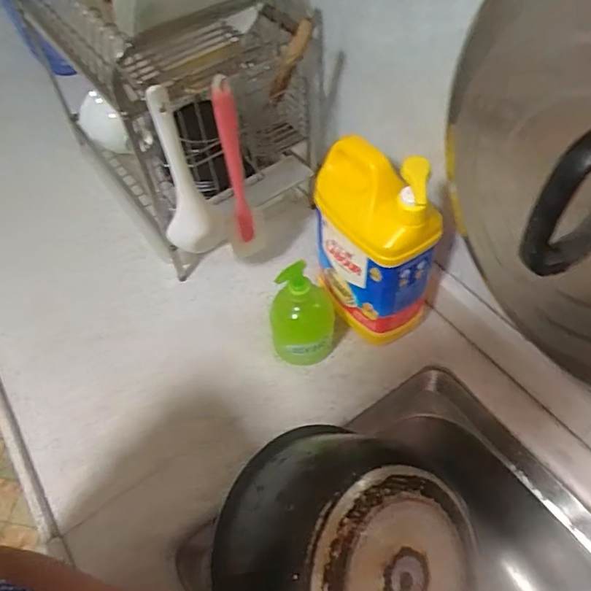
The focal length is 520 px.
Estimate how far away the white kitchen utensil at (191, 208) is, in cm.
57.8
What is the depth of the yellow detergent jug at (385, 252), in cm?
62.5
